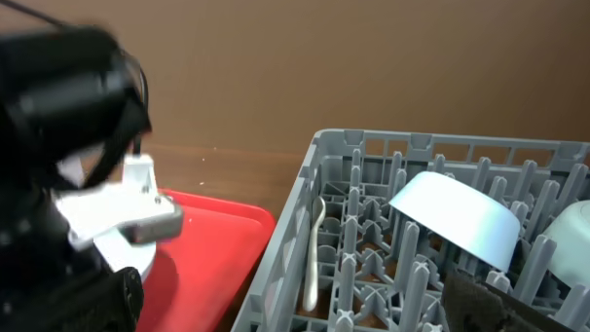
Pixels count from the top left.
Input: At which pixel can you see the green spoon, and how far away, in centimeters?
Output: green spoon not visible
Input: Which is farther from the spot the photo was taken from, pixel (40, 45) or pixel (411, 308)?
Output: pixel (411, 308)
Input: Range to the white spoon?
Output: 33.2 cm
